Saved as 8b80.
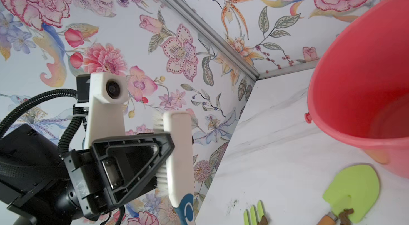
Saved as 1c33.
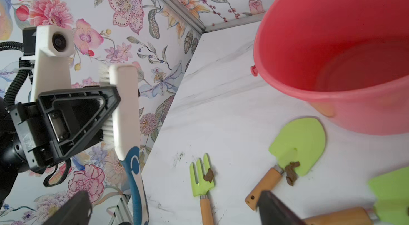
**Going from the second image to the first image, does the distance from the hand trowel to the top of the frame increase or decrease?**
increase

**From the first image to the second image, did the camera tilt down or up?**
down

